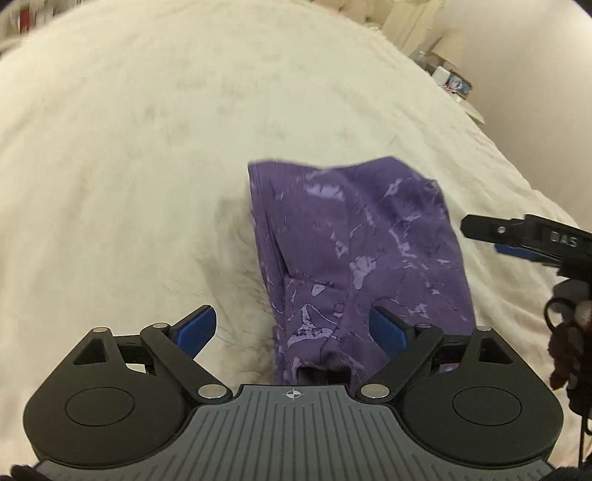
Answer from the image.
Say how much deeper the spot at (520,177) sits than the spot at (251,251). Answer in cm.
29.8
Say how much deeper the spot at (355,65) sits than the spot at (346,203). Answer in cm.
45.8
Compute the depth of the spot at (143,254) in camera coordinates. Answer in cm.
22.0
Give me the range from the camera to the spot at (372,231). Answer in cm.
21.1
